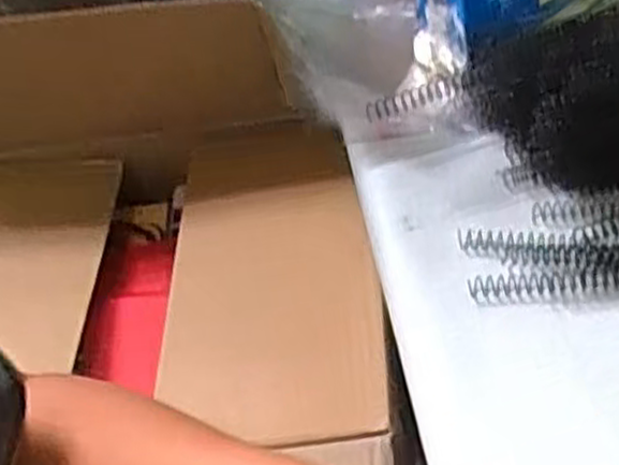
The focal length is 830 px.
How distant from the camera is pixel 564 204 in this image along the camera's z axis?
0.494m

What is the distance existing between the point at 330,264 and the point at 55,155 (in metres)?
0.317

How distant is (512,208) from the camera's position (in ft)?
1.641

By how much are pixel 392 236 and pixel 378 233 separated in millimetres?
11

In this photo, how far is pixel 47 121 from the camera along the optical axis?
787 mm

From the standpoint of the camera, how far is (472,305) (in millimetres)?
464

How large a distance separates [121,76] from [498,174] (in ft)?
1.212

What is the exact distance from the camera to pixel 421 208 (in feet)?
1.686

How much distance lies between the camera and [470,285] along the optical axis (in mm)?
465

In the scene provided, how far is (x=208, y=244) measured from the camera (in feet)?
2.295

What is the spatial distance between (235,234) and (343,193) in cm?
9.6

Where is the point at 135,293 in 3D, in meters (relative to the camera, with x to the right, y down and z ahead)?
(-0.151, 0.053, 0.761)

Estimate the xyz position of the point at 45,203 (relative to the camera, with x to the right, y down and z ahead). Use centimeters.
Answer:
(-25.7, -3.0, 85.8)

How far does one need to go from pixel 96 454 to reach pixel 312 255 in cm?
36.6

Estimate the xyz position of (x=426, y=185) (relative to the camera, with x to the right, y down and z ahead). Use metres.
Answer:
(0.076, -0.031, 0.530)

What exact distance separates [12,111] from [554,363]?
553 mm

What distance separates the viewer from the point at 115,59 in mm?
717

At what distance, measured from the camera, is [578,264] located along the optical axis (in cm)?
46.3
